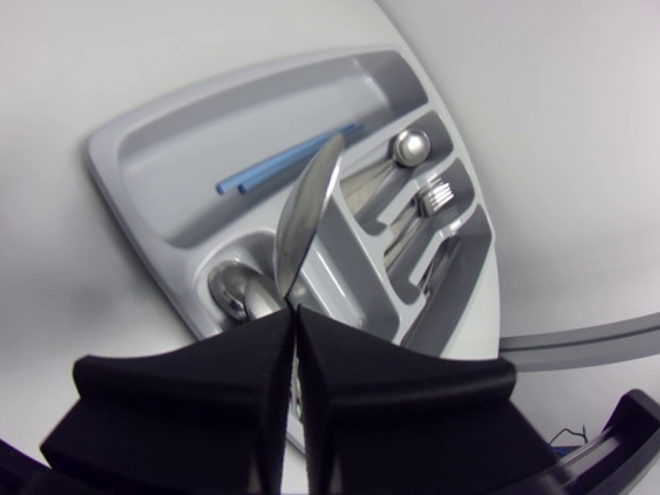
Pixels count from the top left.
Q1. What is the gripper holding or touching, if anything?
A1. A metal spoon

Q2. Find the distance between the point at (x=99, y=250) and the camera. Give it in mm. Answer in JSON.
A2. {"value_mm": 140}

Q3. In this picture, how far from the camera is the point at (x=241, y=110)? Give it in mm. Answer in JSON.
A3. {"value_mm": 213}

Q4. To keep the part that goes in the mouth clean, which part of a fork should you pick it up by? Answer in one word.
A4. Handle

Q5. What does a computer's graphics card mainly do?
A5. It mainly does the work of producing the images shown on the screen.

Q6. Which is the closer of the two, the organizer at (x=147, y=151) or the thin blue stick at (x=271, y=164)? Answer in JSON.
A6. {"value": "organizer"}

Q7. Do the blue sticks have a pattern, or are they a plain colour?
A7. The blue sticks look plain, with no obvious pattern on them.

